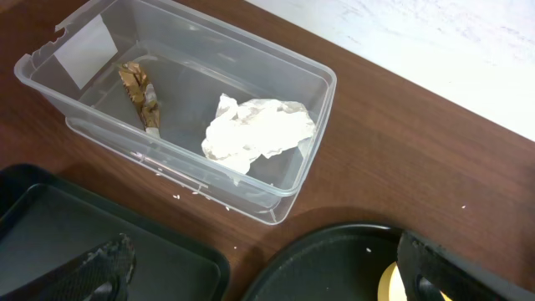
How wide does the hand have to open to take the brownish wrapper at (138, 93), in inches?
1.4 inches
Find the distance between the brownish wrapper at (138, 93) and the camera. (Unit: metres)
0.381 metres
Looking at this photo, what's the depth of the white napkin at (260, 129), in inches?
13.8 inches
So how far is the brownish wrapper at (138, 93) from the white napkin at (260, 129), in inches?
7.2 inches
